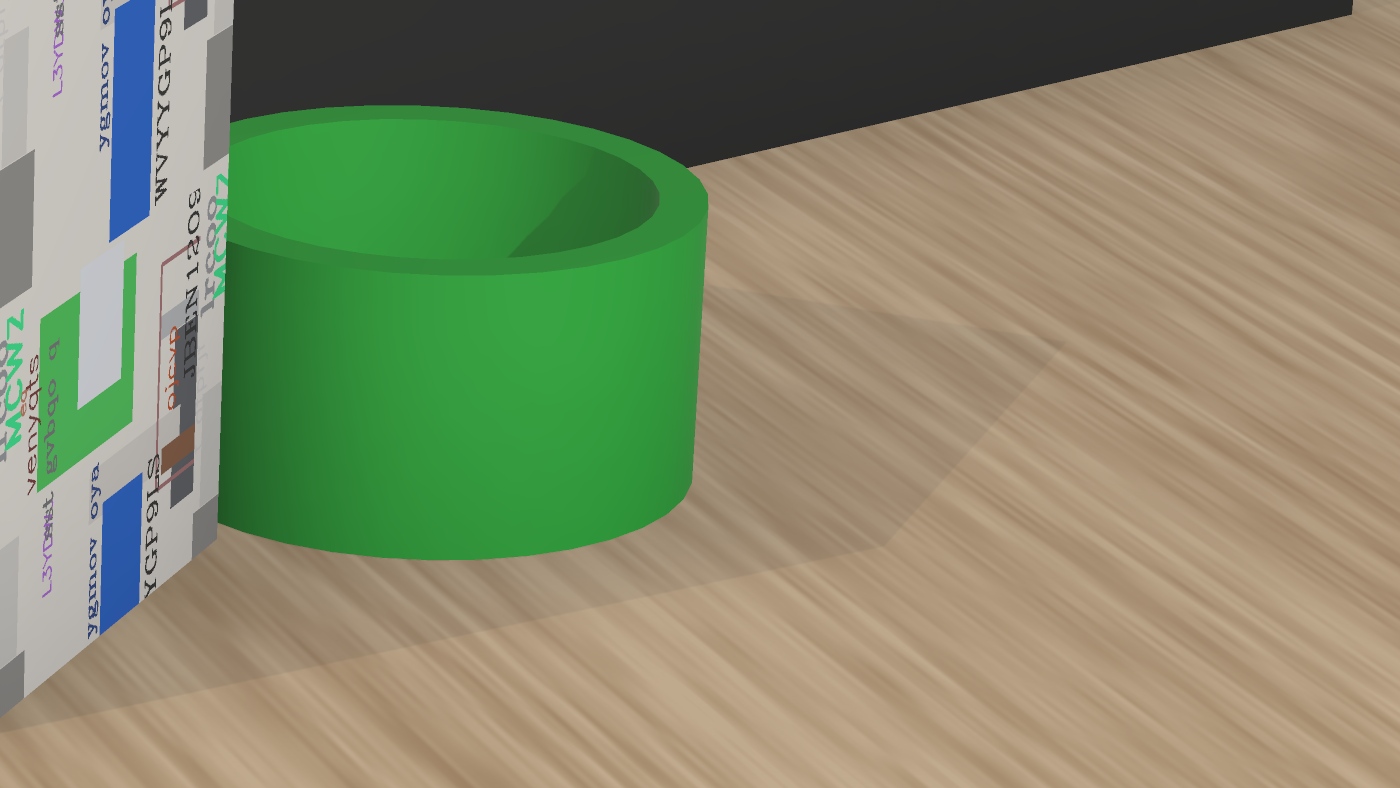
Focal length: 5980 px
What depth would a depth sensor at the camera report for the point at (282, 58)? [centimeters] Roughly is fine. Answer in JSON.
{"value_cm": 108}
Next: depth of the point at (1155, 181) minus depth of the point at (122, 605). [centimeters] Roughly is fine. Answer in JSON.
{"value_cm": 25}
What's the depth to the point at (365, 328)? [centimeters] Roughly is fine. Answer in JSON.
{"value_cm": 94}
